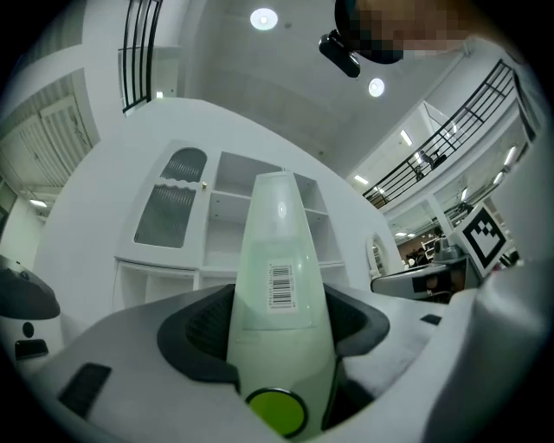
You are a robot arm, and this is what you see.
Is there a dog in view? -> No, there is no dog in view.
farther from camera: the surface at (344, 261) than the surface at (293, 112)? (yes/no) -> No
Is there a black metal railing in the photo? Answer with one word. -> Yes
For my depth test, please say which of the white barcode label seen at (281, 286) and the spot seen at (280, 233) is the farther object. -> The spot seen at (280, 233)
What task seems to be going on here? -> A gripper seems to be holding a pale green object, perhaps to pick it up or move it.
